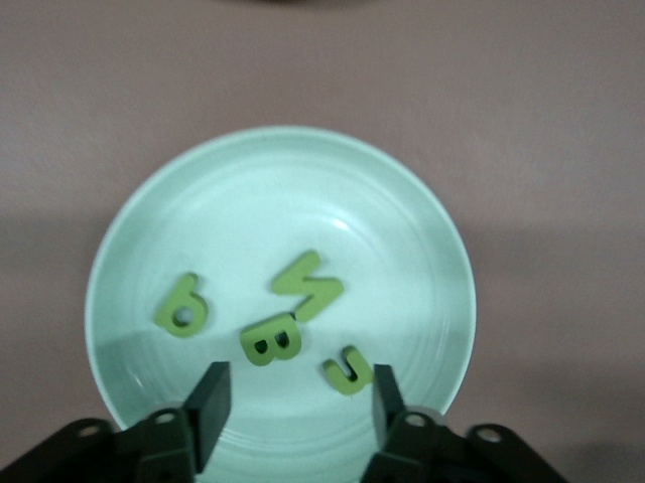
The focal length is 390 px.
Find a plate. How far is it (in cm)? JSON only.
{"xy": [254, 200], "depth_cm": 20.6}
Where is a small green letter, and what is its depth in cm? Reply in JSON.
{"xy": [182, 314], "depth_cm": 20.8}
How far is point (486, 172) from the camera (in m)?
0.228
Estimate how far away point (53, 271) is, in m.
0.205
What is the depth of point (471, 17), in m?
0.217
